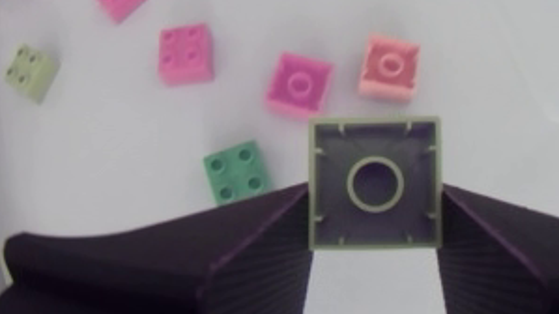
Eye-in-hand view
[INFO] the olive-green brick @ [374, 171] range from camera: 98 mm
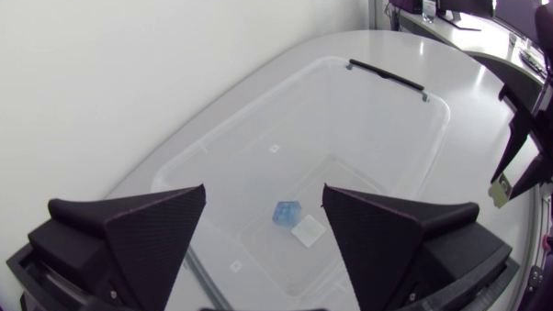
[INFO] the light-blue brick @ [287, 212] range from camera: 295 mm
